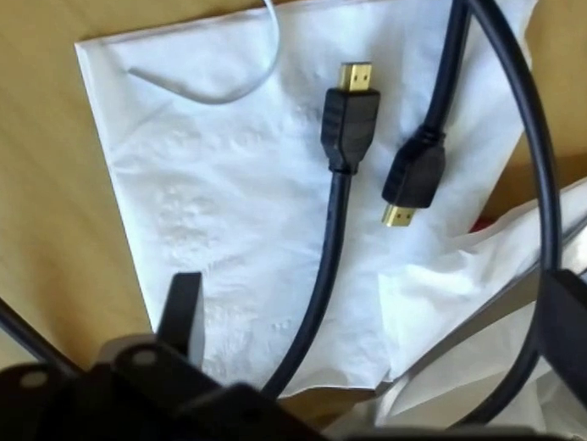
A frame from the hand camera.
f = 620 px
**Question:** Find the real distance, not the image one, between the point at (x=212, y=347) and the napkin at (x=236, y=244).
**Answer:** 4.8 cm

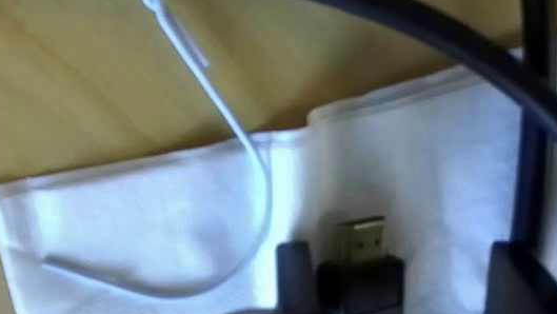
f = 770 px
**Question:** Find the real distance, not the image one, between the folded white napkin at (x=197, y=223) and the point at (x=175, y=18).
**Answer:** 4.5 cm

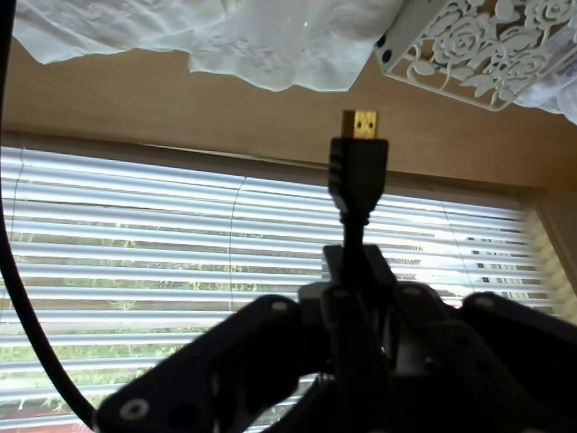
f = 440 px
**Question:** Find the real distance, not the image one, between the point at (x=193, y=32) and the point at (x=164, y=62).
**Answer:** 5.2 cm

